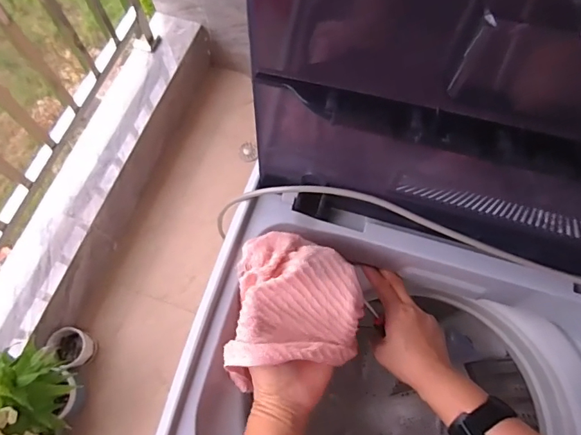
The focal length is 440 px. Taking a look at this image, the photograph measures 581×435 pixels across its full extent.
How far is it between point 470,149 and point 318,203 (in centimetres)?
19.4

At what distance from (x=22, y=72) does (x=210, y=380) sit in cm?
99.7

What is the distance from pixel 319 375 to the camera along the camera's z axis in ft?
1.423

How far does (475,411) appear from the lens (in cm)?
40.9

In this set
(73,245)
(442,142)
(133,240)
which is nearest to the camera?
(442,142)

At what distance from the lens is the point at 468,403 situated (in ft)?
1.382

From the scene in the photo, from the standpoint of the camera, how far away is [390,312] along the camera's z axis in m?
0.516

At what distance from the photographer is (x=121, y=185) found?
4.472 ft

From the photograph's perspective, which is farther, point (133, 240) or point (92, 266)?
point (133, 240)

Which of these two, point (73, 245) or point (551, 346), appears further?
point (73, 245)

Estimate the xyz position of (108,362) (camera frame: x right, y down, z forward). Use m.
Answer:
(-0.544, 0.434, 1.306)

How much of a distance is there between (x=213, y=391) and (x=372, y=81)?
1.179ft

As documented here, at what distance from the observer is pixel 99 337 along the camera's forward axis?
1300 millimetres

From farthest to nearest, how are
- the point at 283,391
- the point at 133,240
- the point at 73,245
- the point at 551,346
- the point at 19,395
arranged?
the point at 133,240
the point at 73,245
the point at 19,395
the point at 551,346
the point at 283,391

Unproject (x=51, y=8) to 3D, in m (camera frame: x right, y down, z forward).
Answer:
(-0.601, -0.527, 1.095)

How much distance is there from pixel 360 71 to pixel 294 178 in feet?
0.524

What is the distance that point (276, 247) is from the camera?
447 mm

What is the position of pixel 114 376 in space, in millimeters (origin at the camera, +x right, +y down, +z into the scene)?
(-529, 479, 1307)

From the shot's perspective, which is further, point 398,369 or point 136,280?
point 136,280

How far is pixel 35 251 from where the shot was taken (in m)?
1.242

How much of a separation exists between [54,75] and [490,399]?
49.14 inches

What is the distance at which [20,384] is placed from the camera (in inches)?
35.65

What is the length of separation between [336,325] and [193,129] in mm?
1210
